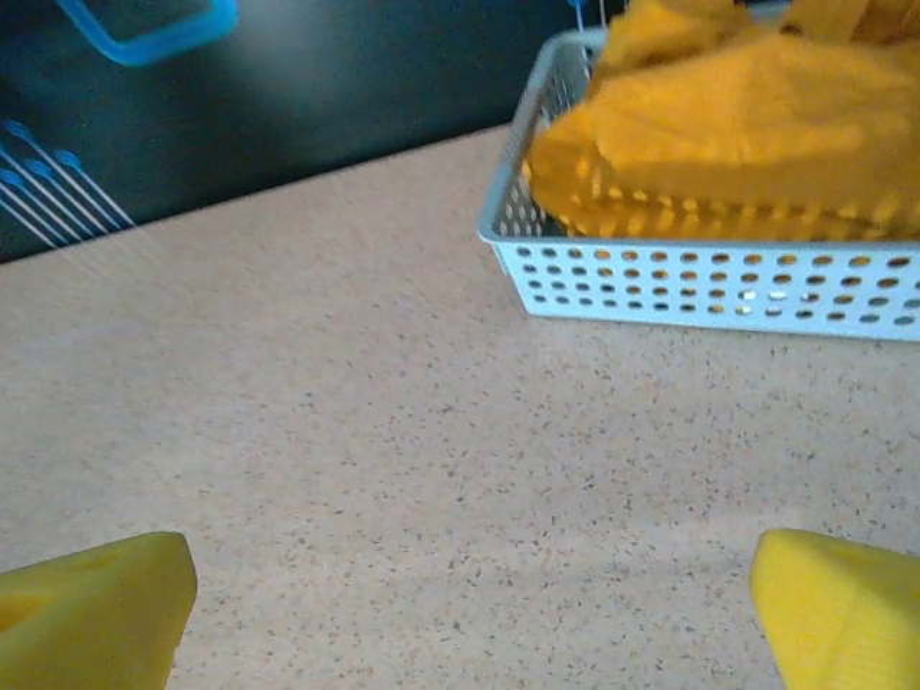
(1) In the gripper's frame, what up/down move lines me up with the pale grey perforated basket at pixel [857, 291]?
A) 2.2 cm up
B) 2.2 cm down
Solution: B
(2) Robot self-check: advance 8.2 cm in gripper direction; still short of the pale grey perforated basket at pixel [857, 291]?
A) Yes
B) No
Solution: A
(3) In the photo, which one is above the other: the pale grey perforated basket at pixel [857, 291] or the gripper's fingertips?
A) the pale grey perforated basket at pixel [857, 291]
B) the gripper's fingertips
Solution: A
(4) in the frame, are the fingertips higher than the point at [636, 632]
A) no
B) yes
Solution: B
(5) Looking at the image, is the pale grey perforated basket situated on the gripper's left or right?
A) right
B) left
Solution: A
